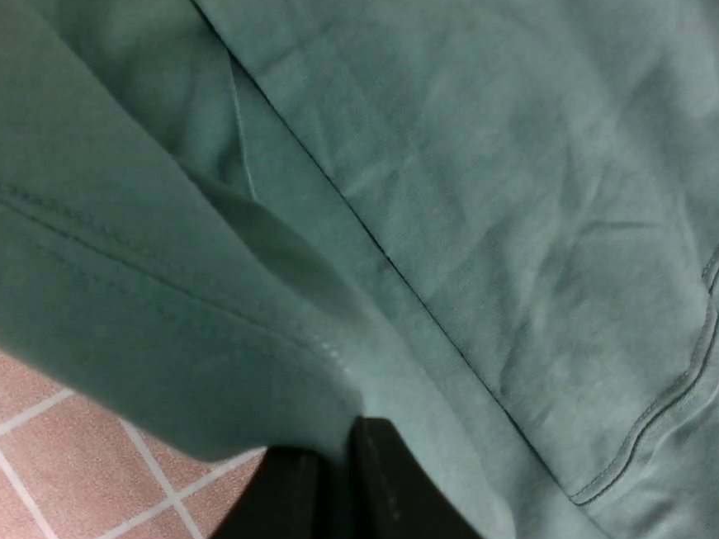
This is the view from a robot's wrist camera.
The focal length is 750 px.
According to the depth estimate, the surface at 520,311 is 26 cm from the camera.
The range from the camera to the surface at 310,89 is 24 cm.
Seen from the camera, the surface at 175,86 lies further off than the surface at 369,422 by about 12 cm.
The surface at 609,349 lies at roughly 27 cm from the camera.
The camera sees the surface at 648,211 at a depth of 27 cm.
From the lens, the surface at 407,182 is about 25 cm away.
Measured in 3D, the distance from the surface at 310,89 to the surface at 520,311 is 10 cm.
